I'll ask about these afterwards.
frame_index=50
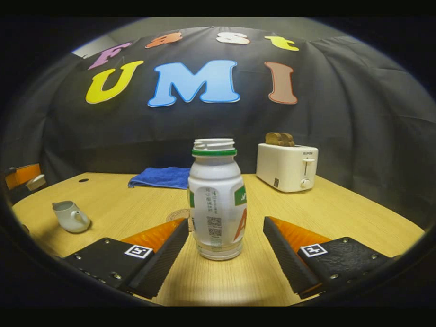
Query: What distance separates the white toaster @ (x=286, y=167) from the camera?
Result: 39.0 cm
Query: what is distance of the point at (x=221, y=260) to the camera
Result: 16.3 cm
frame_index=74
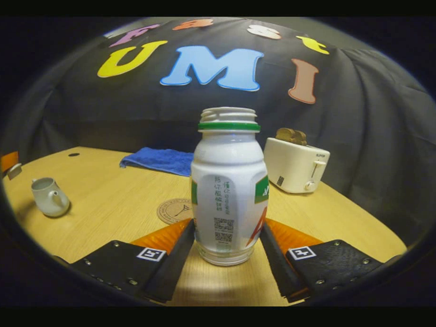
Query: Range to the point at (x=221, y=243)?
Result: 10.8 cm
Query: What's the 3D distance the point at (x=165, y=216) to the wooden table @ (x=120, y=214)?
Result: 7.7 cm
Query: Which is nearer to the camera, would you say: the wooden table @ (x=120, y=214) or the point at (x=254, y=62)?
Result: the wooden table @ (x=120, y=214)
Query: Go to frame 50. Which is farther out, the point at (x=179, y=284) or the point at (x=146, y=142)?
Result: the point at (x=146, y=142)
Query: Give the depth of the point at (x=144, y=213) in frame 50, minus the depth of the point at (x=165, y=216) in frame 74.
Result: 8.2 cm
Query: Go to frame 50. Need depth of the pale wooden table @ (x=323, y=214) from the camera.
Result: 26.2 cm
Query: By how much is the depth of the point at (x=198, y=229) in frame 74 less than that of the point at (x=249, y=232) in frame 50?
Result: 11.5 cm
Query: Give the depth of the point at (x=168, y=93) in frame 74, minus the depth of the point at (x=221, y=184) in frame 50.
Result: 38.2 cm
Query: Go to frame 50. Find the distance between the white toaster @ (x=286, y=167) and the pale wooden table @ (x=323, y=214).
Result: 17.4 cm
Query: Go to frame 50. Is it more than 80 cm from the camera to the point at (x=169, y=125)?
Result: no
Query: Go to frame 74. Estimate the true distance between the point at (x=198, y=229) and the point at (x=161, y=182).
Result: 25.3 cm
